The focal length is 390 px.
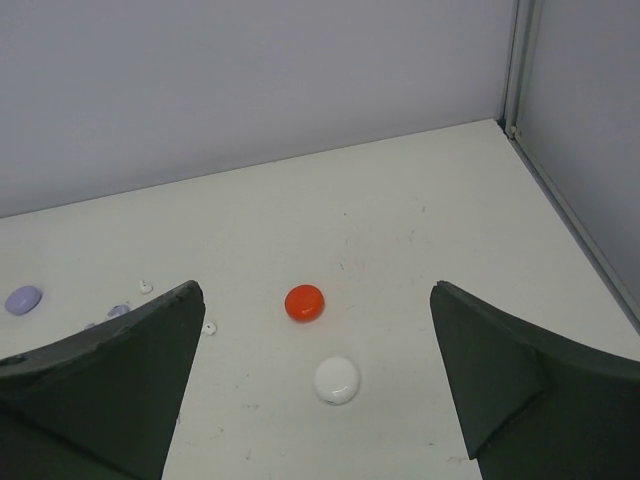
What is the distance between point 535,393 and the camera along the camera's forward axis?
0.258ft

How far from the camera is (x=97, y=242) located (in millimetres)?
688

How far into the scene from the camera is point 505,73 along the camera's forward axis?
0.65 metres

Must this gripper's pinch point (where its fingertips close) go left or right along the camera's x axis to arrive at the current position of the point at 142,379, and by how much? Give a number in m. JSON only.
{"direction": "left", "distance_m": 0.044}

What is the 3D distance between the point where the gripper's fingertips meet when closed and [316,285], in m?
0.37

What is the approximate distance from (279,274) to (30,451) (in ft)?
1.57

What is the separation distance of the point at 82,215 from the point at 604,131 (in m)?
0.87

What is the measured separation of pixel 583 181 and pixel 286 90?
47.1 cm

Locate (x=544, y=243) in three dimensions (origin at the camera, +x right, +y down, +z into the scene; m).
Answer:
(0.277, 0.001, 0.481)

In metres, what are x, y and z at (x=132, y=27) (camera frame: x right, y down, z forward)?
(-0.288, -0.328, 0.587)

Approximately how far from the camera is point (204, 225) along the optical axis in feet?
2.14

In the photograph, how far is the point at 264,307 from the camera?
0.51 m

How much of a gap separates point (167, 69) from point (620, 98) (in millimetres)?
631

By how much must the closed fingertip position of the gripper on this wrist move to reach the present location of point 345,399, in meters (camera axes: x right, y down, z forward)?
(0.026, 0.141, 0.243)

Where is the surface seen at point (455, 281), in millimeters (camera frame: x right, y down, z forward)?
(163, 47, 472)

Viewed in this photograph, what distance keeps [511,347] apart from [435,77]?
658 mm

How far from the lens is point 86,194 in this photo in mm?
813

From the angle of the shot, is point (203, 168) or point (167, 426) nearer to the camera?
point (167, 426)

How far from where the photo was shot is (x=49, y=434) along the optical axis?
6.5cm

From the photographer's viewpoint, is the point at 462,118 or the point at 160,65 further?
the point at 462,118

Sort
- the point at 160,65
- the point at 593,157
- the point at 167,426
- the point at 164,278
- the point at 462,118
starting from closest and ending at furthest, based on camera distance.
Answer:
the point at 167,426 → the point at 593,157 → the point at 164,278 → the point at 160,65 → the point at 462,118

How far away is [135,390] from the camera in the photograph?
95mm

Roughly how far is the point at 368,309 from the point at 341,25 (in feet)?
1.42

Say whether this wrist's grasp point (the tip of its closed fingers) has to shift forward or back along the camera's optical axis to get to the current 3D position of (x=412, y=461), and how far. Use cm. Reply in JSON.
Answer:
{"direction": "forward", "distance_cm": 20.1}

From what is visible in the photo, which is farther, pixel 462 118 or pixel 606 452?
pixel 462 118

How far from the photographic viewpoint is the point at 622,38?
405mm

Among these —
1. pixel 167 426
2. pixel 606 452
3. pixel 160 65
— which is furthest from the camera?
pixel 160 65
